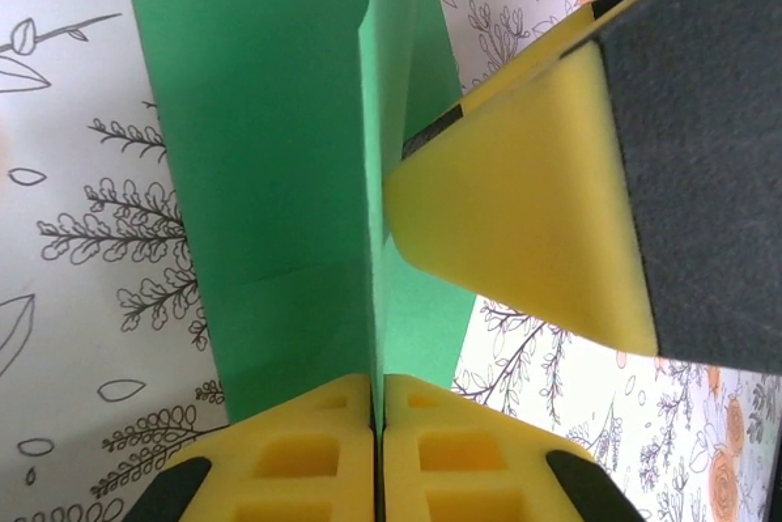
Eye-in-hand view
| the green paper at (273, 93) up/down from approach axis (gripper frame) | 47 mm up. |
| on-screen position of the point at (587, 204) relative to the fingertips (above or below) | Above. |
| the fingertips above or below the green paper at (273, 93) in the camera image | Below. |
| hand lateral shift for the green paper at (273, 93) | 22 mm left. |
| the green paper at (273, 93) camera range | 110 mm. |
